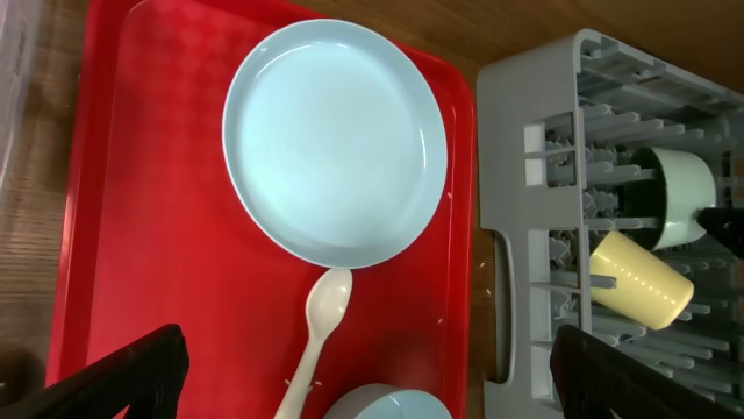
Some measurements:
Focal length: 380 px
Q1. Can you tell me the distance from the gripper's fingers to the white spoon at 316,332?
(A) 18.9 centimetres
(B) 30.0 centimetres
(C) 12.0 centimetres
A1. A

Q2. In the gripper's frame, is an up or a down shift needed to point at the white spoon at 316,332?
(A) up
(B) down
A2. B

